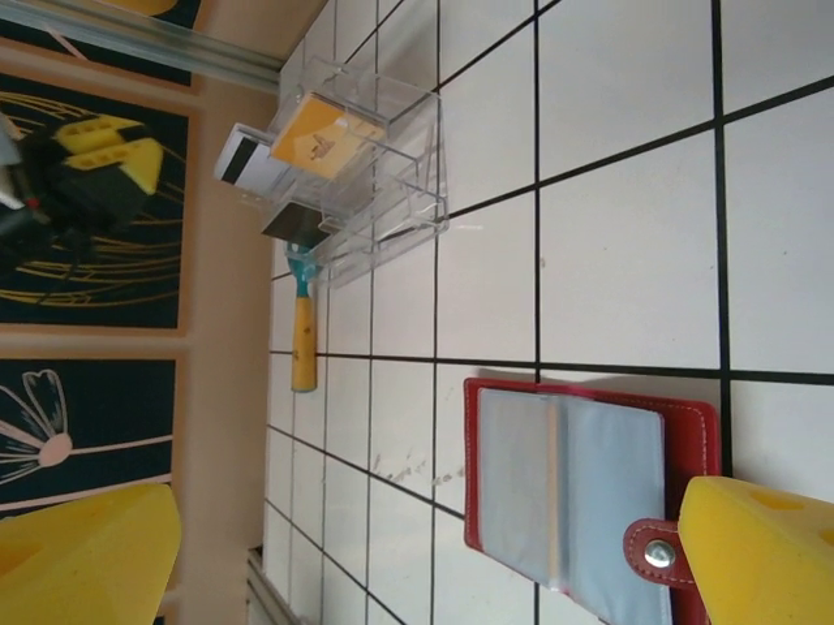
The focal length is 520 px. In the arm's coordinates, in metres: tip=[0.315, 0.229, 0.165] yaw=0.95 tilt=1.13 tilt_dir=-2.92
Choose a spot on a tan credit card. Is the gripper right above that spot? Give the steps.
Tan credit card: at (322, 137)
Where the gripper would land: (813, 457)
Error right in the picture ≈ -0.227 m
Error up in the picture ≈ 0.205 m
Picture right, in the arm's axes = (cos(yaw), sin(yaw)) = (cos(0.95), sin(0.95)) = (0.582, 0.813)
Picture up, in the arm's axes = (-sin(yaw), cos(yaw)) = (-0.813, 0.582)
Move = error right × picture right + error up × picture up = -0.227 × (0.582, 0.813) + 0.205 × (-0.813, 0.582) = (-0.299, -0.065) m
Target = tip + move = (0.315, 0.229) + (-0.299, -0.065) = (0.016, 0.164) m
Length of the move = √((-0.299)² + (-0.065)²) = 0.306 m
Lined up (within 0.02 m)? 0.306 ≥ 0.02, so no
